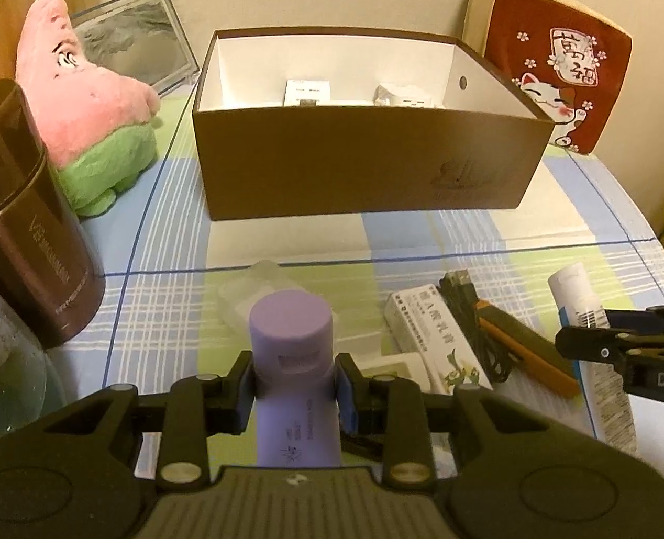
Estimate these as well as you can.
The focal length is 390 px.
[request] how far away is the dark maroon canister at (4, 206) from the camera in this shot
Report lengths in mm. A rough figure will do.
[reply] around 164 mm
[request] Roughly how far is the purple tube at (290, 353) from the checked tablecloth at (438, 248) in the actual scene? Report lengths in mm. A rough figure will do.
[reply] around 272 mm
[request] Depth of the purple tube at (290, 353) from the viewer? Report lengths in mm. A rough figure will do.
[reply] around 117 mm
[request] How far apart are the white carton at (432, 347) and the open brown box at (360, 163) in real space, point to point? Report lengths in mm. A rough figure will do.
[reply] around 168 mm
